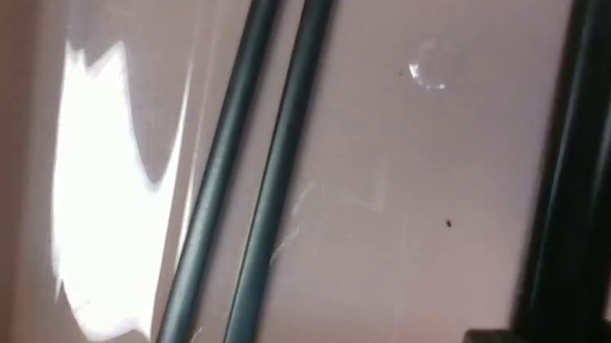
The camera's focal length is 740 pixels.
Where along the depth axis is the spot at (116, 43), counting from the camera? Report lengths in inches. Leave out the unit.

6.3

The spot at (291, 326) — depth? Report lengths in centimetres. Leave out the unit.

17.6

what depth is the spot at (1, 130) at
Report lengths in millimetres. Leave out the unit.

152

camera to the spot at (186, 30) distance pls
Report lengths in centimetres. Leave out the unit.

16.0

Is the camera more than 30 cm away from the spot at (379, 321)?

no

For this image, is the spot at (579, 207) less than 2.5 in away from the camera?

no

